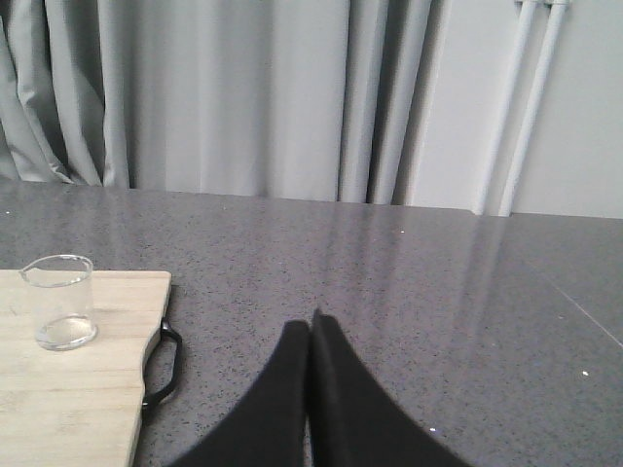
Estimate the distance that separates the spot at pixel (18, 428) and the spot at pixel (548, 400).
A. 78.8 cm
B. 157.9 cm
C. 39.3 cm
C
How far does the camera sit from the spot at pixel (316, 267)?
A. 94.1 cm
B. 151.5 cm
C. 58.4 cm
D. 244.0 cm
C
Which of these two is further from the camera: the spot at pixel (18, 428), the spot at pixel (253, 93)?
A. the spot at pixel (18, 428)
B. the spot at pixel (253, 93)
B
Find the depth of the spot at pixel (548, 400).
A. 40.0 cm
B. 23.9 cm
A
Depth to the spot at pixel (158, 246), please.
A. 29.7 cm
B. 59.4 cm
B
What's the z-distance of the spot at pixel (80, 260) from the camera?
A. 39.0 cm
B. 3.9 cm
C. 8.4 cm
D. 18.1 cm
A
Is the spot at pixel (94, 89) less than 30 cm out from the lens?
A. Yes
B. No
B
